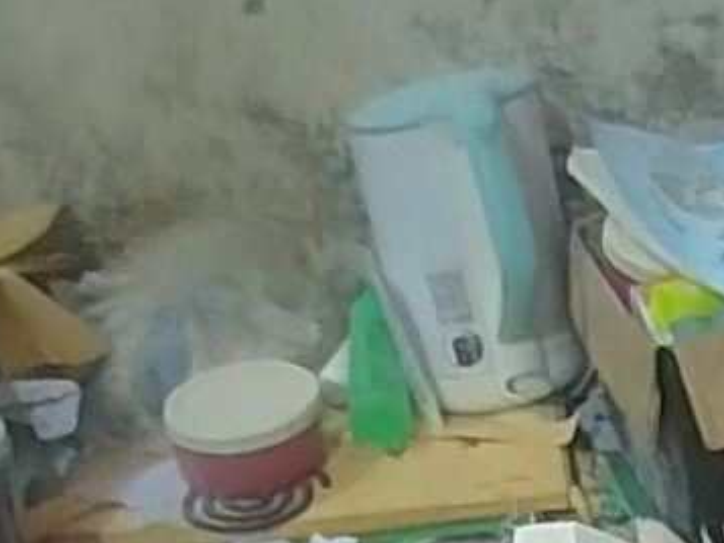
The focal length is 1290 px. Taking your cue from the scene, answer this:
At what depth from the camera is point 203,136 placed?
3.903 feet

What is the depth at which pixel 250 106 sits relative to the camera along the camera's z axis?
1.172m

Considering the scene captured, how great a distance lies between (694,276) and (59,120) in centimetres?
66.8

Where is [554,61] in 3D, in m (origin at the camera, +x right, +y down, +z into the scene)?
(0.157, -0.170, 1.065)

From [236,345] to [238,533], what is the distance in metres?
0.193

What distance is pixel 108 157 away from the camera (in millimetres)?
1229

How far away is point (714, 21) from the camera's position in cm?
103.2

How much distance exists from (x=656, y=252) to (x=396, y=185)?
22.7cm

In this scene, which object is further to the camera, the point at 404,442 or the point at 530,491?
the point at 404,442

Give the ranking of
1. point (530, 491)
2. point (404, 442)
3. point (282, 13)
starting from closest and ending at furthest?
1. point (530, 491)
2. point (404, 442)
3. point (282, 13)

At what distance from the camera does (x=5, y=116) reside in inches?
48.72

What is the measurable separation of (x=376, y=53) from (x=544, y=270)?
0.250 metres

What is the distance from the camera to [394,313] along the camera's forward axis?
39.84 inches

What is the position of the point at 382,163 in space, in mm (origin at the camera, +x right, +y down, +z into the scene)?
(15, -81, 983)

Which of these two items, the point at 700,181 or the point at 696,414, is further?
the point at 700,181

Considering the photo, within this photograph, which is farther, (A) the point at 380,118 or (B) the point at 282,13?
(B) the point at 282,13

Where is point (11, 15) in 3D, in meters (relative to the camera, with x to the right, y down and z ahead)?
(-0.322, -0.234, 1.211)

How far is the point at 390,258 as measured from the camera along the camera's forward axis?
0.999m

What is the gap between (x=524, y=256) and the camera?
3.008 ft

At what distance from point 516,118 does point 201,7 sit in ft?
1.067

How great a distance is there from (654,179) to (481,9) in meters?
0.239

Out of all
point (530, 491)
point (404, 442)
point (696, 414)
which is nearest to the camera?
point (696, 414)

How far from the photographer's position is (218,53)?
1161 mm
